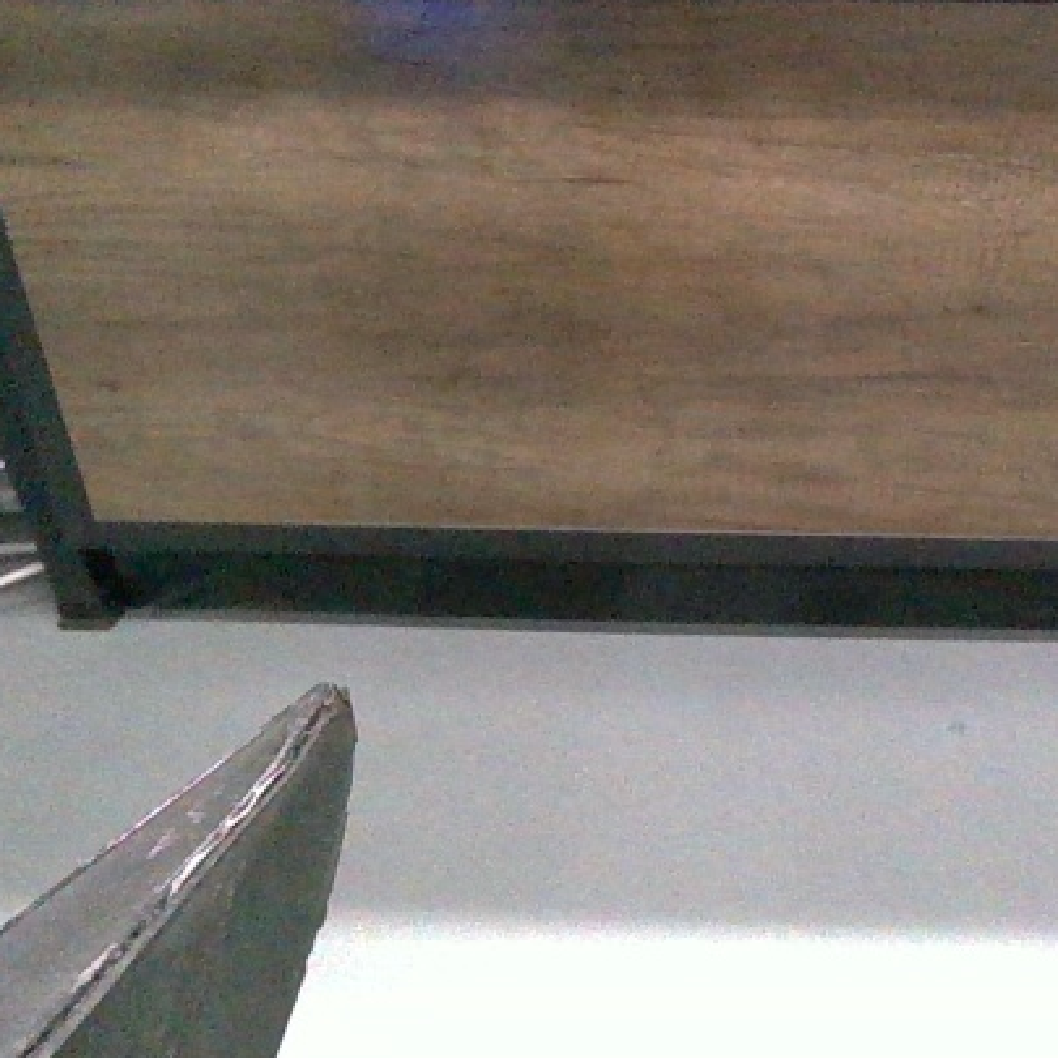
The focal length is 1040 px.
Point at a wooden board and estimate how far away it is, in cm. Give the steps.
Pixel: (913, 270)
Edges: (671, 529), (679, 3)
Span in the image = sqrt((679 - 671)^2 + (529 - 3)^2) = 526 px
True span: about 38.6 cm
Distance from the camera = focal length * true span / span in the image = 1040 * 38.6 / 526 = 76.3 cm
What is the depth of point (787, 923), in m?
0.68
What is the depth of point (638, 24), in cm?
65.0
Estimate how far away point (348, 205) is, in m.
0.71
